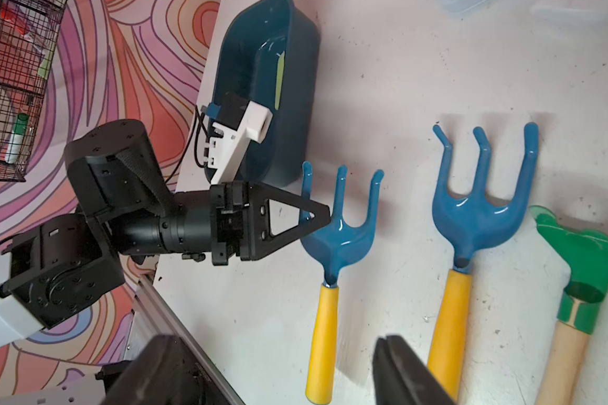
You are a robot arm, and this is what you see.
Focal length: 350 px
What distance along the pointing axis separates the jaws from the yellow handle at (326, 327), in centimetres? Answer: Approximately 16.8 centimetres.
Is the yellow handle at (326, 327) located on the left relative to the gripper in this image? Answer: No.
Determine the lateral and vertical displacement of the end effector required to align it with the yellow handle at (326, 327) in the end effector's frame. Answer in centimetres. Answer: Right: 3.8 centimetres and down: 19.6 centimetres.
